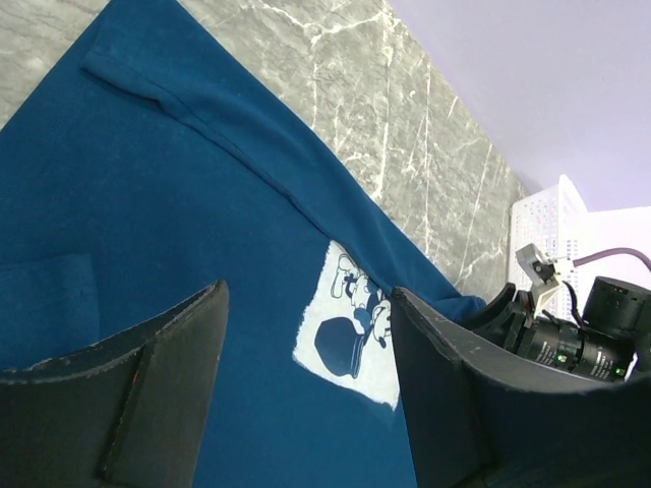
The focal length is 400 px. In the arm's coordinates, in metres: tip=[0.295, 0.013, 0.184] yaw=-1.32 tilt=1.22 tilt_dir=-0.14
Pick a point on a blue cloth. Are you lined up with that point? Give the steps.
Blue cloth: at (153, 160)
Where the gripper would land if lowered straight down: (134, 301)
Offset right in the image ~ 0.002 m
Offset up in the image ~ 0.101 m
Image right, in the arm's axes = (cos(yaw), sin(yaw)) = (cos(-1.32), sin(-1.32)) = (0.248, -0.969)
Image up, in the arm's axes = (-sin(yaw), cos(yaw)) = (0.969, 0.248)
Move = offset right * image right + offset up * image up = 0.002 * (0.248, -0.969) + 0.101 * (0.969, 0.248) = (0.098, 0.023) m
Goal = tip + move = (0.295, 0.013) + (0.098, 0.023) = (0.393, 0.036) m
Distance to move = sqrt(0.098**2 + 0.023**2) = 0.101 m
Lined up (within 0.02 m)? 0.101 >= 0.02, so no
